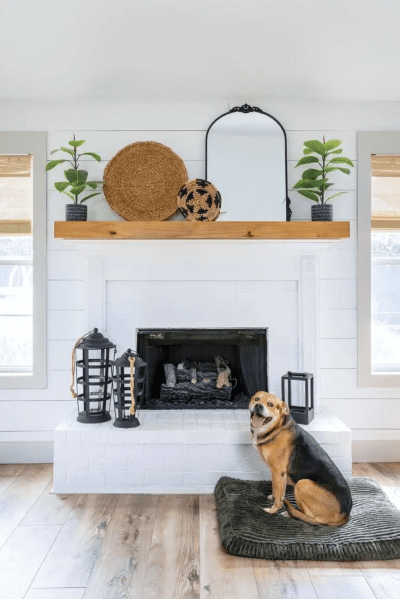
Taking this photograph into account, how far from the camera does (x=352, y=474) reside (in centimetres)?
333

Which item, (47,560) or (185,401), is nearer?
(47,560)

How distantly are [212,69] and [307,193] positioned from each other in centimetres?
92

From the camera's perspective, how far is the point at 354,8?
2.44 meters

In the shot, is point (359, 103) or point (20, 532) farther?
point (359, 103)

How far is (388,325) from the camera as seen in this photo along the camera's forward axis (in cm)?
366

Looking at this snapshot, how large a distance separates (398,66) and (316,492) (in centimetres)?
238

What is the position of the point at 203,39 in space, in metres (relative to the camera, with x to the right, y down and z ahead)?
(0.02, -1.34, 2.74)

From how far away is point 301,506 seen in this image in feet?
8.27

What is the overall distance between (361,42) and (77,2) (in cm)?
145

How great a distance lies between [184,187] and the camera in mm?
3195

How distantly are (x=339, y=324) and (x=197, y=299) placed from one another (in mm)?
977

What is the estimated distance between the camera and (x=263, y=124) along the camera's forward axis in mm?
3490

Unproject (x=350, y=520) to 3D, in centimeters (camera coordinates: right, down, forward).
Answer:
(72, 106, 254)

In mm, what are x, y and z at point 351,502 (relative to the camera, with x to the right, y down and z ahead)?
(719, 968, 2537)

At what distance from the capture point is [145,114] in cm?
353

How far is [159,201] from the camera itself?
3422 millimetres

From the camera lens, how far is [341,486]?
8.23 ft

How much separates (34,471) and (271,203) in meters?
2.30

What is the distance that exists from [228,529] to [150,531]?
38 cm
